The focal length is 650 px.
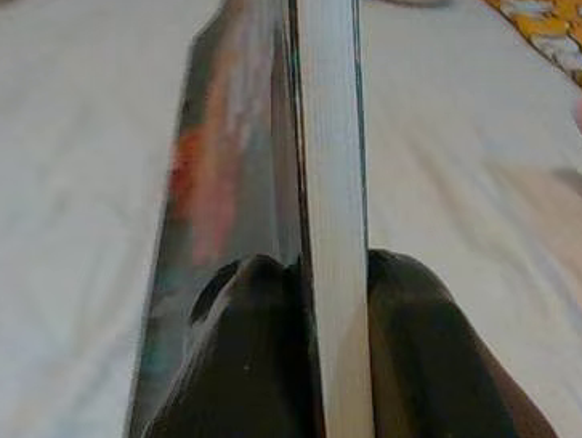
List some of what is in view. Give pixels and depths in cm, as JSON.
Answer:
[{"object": "thin book", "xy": [321, 114], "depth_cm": 8.1}]

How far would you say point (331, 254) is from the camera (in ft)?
0.253

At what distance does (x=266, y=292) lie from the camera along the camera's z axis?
7.7cm

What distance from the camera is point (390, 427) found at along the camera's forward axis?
0.216 feet

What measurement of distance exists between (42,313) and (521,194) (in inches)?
16.07

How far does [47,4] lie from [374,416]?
3.273 ft

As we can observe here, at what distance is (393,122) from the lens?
27.16 inches

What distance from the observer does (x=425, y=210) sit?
0.538 metres

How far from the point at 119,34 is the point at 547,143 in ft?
1.774

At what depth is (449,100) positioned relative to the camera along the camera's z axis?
772 mm

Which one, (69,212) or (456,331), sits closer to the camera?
(456,331)

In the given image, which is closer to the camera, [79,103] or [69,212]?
[69,212]

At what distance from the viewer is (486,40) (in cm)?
100.1

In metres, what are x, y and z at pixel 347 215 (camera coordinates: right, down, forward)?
(0.007, 0.000, 0.079)

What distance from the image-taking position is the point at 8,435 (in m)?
0.300

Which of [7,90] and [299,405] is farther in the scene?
[7,90]

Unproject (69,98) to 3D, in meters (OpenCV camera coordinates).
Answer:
(-0.223, -0.120, 0.652)

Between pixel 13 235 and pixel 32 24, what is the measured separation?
0.519 metres
